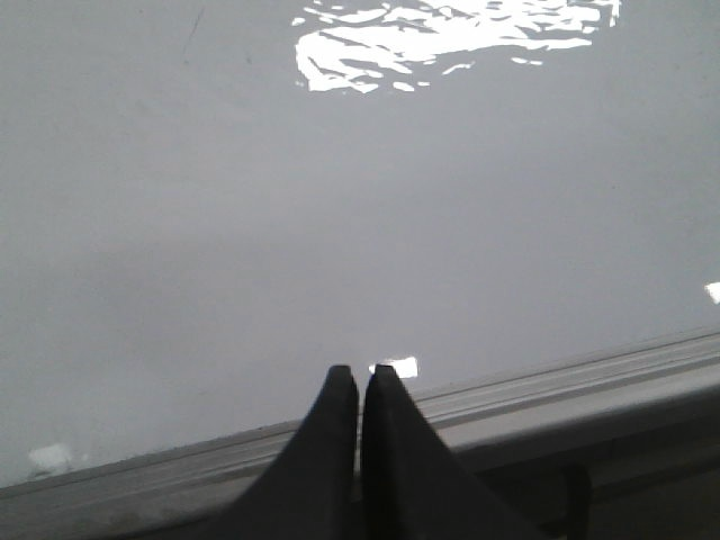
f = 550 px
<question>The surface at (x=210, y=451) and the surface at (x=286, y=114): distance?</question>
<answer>10.3cm</answer>
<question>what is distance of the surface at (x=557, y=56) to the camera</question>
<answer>18.2cm</answer>
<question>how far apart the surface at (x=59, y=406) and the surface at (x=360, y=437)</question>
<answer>10.2cm</answer>
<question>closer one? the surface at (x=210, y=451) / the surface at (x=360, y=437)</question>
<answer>the surface at (x=360, y=437)</answer>
